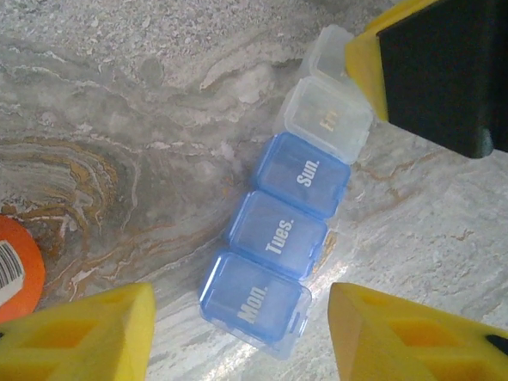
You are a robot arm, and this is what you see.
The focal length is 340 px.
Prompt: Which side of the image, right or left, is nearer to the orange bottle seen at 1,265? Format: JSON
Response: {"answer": "left"}

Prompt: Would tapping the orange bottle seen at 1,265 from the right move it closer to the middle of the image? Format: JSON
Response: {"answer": "no"}

